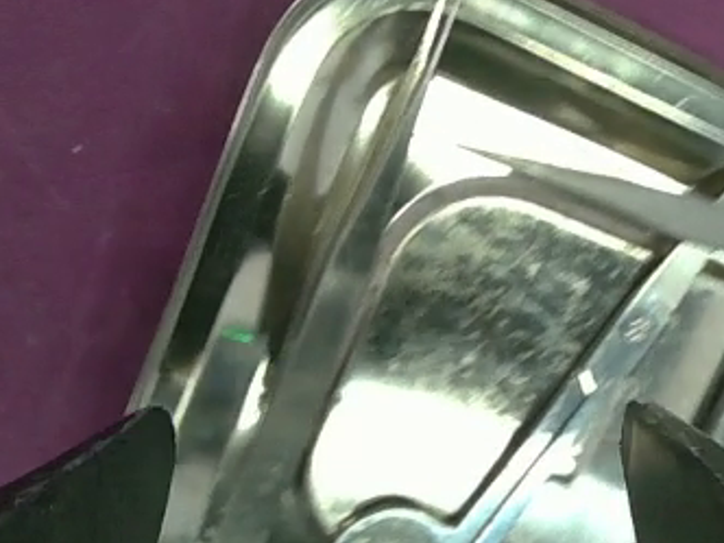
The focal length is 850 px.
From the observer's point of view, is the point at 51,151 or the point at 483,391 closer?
the point at 51,151

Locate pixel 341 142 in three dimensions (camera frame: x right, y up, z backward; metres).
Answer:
(-0.004, 0.025, -0.169)

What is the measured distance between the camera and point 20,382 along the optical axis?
0.570 ft

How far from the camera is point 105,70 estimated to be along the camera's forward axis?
0.16 m

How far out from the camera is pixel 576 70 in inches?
6.72

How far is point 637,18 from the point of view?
0.17m

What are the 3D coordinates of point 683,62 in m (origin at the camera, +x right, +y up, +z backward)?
(0.068, 0.044, -0.174)

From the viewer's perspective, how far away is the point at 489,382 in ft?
0.60

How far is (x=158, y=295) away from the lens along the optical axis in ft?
0.57

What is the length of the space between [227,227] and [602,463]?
0.329ft

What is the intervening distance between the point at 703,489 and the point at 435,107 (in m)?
0.09

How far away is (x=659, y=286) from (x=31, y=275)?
0.427 ft

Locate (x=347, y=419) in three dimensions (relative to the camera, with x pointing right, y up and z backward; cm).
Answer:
(-0.3, -3.2, -18.2)

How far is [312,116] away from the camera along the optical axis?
0.17 metres

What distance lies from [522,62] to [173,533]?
12.2 cm

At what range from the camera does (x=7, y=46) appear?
0.16 m

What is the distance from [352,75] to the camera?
167 millimetres

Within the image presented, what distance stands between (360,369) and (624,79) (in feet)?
0.27

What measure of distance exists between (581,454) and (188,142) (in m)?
0.11
